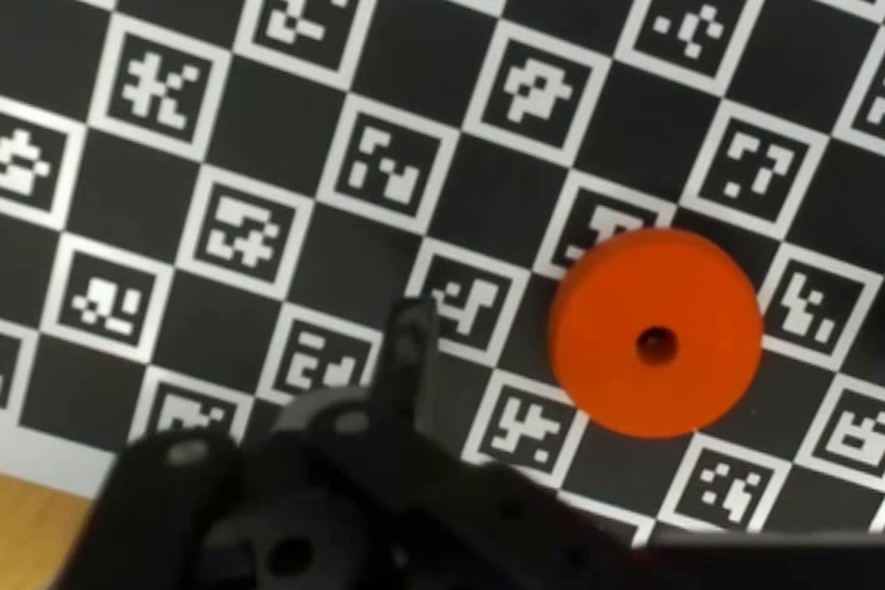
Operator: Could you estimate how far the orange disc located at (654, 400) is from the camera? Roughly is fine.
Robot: 0.16 meters
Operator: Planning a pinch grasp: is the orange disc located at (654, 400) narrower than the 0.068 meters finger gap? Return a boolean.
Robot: true
